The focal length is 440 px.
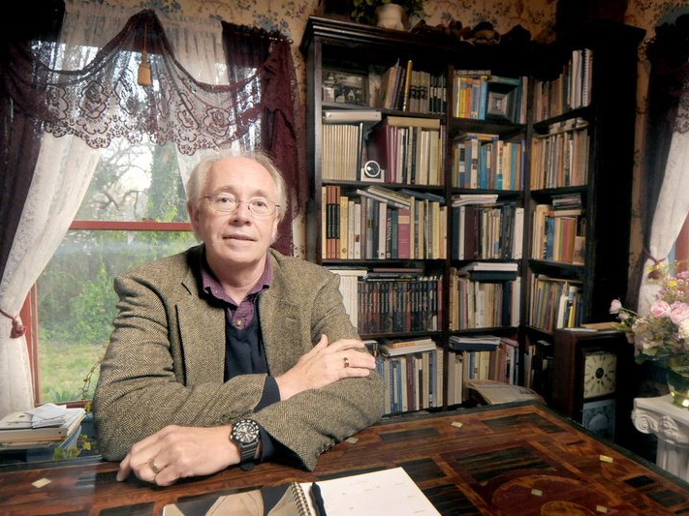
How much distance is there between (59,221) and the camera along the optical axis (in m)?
2.12

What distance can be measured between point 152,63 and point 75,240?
98cm

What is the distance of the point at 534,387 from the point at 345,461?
2.05 m

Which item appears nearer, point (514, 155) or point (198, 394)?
point (198, 394)

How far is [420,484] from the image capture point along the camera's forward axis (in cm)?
75

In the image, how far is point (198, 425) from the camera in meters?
0.94

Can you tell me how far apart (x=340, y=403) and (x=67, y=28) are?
2.19 metres

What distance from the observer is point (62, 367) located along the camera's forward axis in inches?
92.4

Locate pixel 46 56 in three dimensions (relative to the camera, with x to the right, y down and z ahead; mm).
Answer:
(-1363, -924, 2032)

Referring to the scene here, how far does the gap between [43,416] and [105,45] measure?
5.63 feet

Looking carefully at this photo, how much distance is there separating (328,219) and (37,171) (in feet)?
4.55

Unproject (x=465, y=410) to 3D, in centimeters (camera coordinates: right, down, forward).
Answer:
(29, 37, 105)

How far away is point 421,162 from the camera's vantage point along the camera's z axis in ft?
7.96

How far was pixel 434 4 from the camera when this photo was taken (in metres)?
2.68

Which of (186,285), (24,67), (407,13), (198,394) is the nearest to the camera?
(198,394)

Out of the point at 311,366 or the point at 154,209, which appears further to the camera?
the point at 154,209

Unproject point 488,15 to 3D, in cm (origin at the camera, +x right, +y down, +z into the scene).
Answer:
(93, -157, 279)

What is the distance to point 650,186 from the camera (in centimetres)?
209

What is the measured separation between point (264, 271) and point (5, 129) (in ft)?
5.16

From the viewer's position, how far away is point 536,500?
705 millimetres

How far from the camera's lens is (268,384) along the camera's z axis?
1027 mm

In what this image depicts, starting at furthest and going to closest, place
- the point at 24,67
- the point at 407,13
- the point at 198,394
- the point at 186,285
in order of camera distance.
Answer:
the point at 407,13 > the point at 24,67 > the point at 186,285 > the point at 198,394
